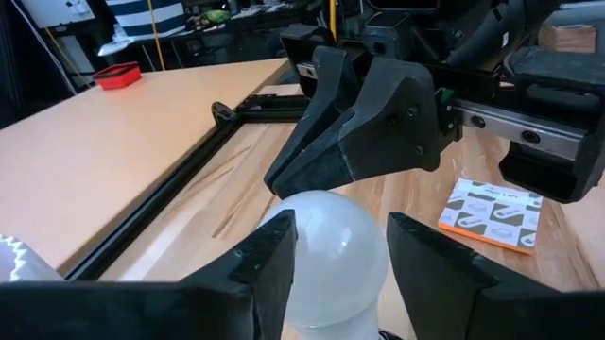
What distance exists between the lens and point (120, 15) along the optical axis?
2.056 meters

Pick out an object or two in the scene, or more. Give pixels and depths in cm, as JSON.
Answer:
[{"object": "small printed card", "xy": [492, 212], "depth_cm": 28.5}, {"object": "lightbulb", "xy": [326, 246], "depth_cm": 12.2}]

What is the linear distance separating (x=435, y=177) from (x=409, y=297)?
0.958 feet

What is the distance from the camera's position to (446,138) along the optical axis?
14.3cm

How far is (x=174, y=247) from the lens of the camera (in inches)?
13.19

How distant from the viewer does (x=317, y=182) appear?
0.507 ft

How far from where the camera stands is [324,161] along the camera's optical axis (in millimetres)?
148

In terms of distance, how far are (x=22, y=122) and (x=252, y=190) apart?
0.930 metres

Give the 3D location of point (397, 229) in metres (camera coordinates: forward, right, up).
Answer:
(0.091, 0.028, -0.017)

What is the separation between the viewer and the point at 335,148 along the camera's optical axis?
0.476ft

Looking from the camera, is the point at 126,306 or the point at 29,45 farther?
the point at 29,45

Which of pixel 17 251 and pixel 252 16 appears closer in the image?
pixel 17 251

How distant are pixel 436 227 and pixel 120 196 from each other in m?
0.431

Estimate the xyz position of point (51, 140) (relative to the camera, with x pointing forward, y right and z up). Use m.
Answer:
(0.718, -0.601, 0.078)

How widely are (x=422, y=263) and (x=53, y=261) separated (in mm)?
443

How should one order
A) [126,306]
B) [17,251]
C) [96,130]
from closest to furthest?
[126,306] < [17,251] < [96,130]

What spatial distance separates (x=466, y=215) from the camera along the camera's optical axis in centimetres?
28.7

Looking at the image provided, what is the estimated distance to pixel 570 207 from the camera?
0.919 ft
